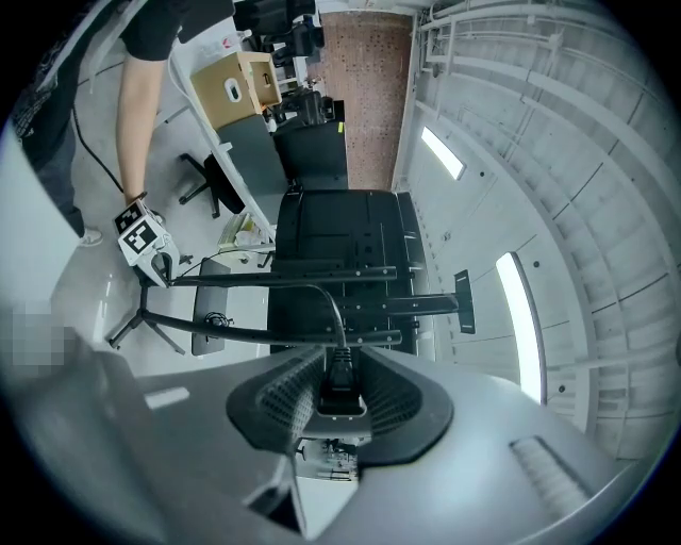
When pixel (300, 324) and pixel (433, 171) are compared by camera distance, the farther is pixel (433, 171).
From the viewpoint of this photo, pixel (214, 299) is 0.68m away.
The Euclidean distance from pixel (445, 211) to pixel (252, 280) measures 2.64m.
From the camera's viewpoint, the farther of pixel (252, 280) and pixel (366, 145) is pixel (366, 145).
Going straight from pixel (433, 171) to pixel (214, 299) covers 3.23m.
